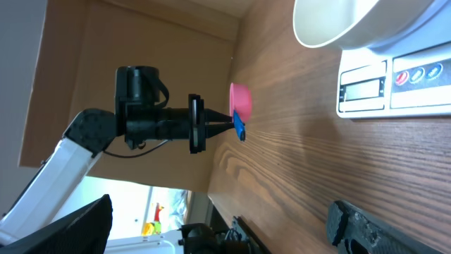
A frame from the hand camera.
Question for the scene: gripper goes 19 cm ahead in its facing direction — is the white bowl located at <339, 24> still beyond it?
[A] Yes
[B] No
A

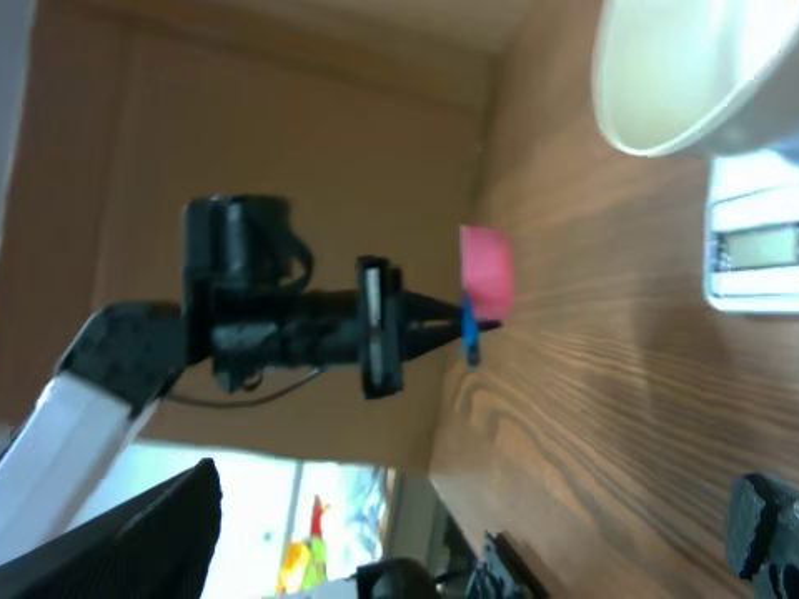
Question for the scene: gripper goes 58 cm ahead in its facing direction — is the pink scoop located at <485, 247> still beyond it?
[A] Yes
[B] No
B

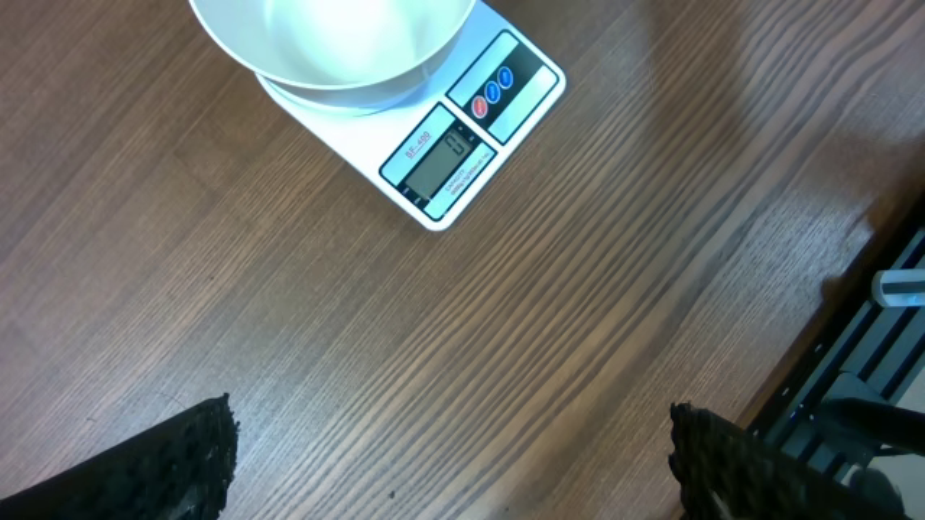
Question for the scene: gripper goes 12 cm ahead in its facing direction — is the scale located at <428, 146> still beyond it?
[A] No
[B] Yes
B

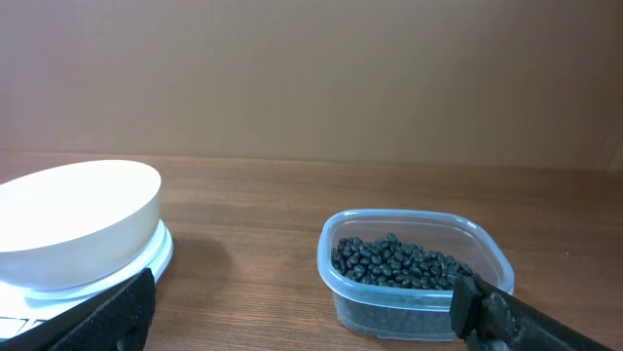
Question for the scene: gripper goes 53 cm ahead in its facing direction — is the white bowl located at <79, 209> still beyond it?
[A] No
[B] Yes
A

